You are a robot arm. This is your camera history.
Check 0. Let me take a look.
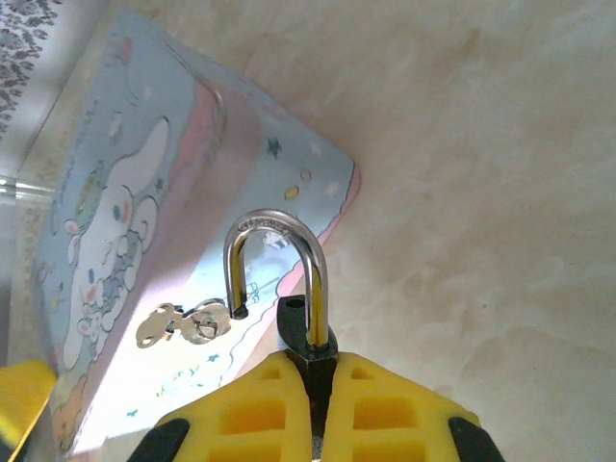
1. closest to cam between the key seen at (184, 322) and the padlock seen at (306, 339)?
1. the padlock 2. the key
1
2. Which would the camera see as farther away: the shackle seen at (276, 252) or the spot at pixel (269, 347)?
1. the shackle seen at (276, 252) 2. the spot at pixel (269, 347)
2
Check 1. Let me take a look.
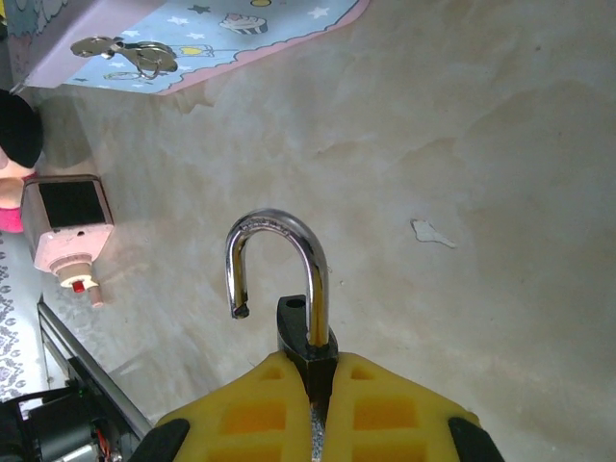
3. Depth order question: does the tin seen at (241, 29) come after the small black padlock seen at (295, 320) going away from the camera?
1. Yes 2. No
1
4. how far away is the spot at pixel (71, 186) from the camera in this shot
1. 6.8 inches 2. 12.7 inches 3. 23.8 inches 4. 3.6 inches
2
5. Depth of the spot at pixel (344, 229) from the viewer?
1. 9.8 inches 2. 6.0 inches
2
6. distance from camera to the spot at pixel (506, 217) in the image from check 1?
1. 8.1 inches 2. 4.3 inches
2
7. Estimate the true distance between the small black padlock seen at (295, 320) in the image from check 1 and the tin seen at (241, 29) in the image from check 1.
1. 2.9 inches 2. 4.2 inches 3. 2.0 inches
2
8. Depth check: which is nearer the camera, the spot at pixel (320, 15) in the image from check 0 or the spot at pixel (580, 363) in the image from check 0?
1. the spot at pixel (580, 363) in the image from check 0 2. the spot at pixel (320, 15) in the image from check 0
1
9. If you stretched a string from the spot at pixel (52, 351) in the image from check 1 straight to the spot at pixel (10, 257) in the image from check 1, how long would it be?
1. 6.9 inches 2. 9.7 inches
1
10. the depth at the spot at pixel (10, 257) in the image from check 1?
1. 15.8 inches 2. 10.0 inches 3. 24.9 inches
3
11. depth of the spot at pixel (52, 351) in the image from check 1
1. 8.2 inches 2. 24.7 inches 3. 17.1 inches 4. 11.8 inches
2
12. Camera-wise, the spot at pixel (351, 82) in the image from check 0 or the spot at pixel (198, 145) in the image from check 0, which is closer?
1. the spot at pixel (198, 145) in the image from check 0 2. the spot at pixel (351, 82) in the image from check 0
1
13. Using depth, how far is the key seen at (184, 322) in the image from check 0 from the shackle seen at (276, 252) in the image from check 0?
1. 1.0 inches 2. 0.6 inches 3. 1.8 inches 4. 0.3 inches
3
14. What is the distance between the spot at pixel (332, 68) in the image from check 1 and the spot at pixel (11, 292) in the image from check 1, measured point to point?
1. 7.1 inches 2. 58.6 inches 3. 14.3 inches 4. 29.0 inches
4
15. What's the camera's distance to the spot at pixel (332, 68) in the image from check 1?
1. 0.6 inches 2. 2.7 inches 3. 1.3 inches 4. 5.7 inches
4
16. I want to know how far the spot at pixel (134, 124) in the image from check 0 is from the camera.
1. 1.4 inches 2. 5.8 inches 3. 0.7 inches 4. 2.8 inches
2
